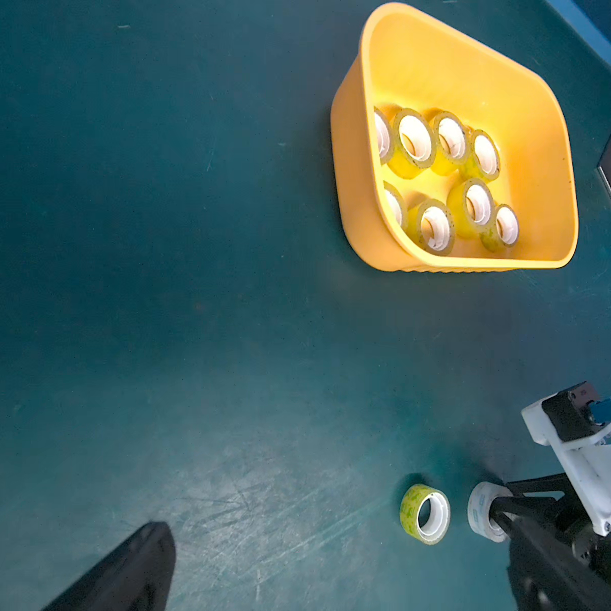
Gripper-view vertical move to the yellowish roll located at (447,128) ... Up.
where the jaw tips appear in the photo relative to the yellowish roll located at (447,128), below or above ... Below.
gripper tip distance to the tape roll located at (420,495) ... 20.1 cm.
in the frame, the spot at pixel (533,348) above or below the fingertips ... Above.
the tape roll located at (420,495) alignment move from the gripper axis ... Right 6.2 cm / down 14.6 cm.
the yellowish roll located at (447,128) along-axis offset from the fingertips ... 28.5 cm.
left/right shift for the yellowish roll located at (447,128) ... Right 9.5 cm.
